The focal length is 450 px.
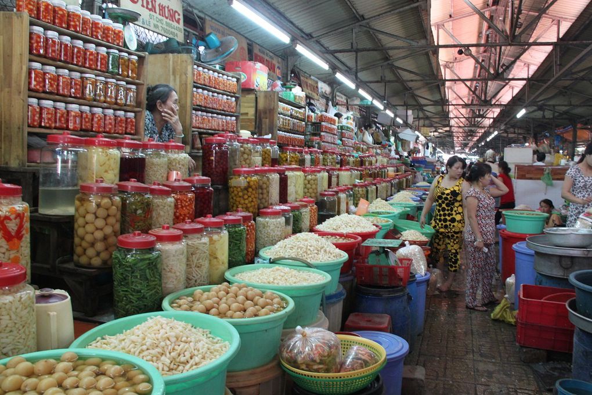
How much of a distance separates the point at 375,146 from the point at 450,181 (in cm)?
674

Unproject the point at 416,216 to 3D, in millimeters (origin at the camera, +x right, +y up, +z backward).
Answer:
(1873, -293, -7004)

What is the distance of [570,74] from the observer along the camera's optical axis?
443 inches

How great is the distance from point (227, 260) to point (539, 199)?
7.76 m

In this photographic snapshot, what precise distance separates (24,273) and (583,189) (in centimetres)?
500

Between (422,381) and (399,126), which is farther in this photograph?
(399,126)

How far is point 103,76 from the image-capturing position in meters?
3.74

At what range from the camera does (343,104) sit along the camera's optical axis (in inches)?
513

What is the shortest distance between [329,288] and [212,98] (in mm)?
3502

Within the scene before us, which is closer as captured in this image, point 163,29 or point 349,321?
point 349,321

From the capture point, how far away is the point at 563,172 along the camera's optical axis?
26.6 feet

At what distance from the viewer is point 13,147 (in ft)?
9.77

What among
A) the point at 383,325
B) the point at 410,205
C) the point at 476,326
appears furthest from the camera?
the point at 410,205

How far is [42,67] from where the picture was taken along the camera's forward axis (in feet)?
10.5

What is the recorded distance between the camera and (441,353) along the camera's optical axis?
376 cm

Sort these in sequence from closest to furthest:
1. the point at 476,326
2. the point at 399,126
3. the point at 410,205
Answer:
the point at 476,326, the point at 410,205, the point at 399,126

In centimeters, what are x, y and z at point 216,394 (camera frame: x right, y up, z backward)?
(-24, -60, -136)

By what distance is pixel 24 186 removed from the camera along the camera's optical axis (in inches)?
101

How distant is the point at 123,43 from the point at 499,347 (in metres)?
4.25

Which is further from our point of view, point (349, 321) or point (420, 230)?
point (420, 230)

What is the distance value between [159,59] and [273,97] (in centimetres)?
197

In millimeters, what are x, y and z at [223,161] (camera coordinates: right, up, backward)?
(-488, 243, -3018)

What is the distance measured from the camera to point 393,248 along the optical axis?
414 cm
